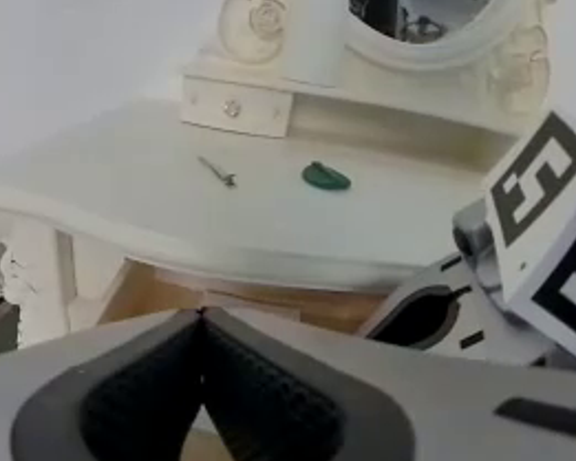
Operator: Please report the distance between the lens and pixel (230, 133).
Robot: 19 inches.
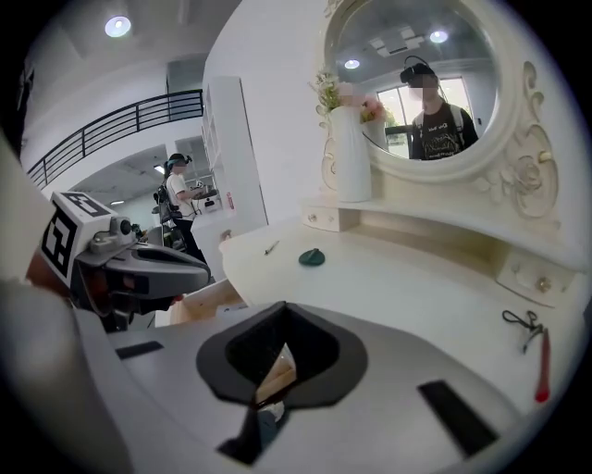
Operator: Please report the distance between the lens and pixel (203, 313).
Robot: 14 inches.
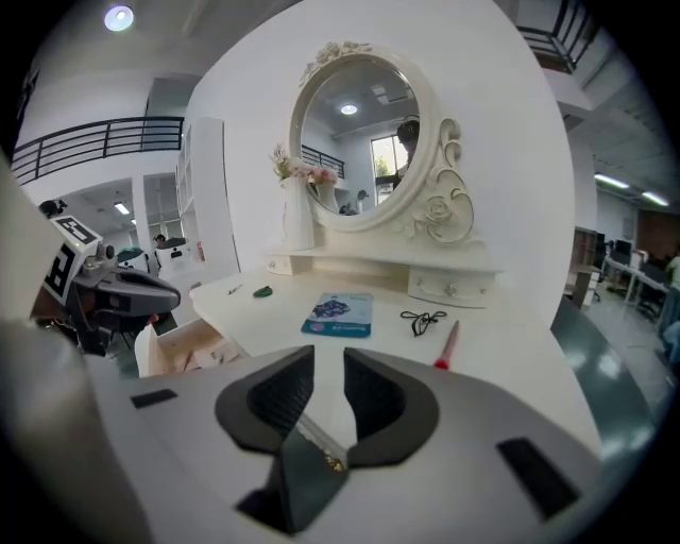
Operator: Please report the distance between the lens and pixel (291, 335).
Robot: 10 inches.
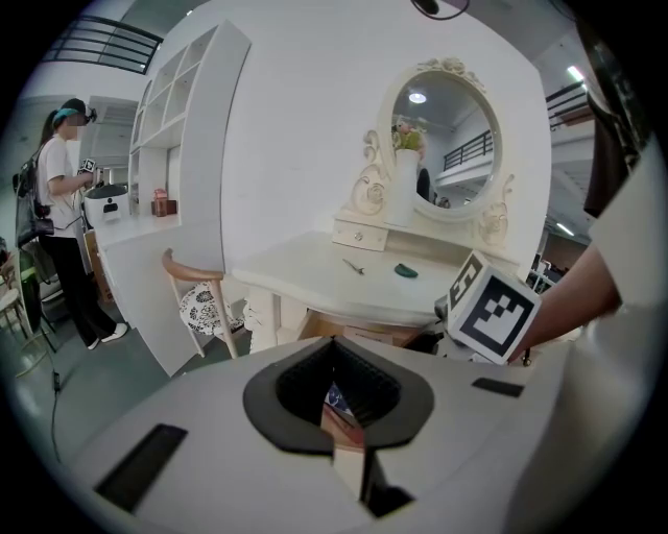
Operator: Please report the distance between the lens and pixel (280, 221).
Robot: 27 inches.
